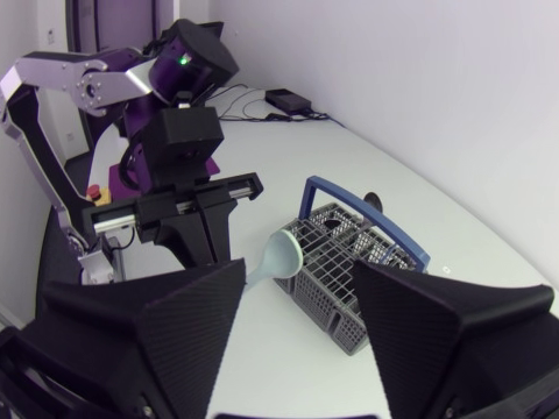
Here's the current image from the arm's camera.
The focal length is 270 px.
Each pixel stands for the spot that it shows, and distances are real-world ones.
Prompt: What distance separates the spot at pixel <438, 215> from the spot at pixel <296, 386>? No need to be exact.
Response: Somewhere around 22 in.

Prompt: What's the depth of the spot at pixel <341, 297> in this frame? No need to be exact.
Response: 13 in or so.

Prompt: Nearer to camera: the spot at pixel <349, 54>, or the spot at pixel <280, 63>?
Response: The spot at pixel <349, 54>, it seems.

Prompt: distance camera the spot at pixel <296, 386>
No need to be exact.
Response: Approximately 13 in.

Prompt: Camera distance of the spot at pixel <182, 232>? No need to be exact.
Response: 7 in or so.

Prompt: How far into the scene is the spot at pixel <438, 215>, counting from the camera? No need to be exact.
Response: Depth: 25 in.

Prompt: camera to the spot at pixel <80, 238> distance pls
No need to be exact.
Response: About 15 in.

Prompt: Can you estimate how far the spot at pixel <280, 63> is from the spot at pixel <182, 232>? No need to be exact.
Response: Roughly 55 in.

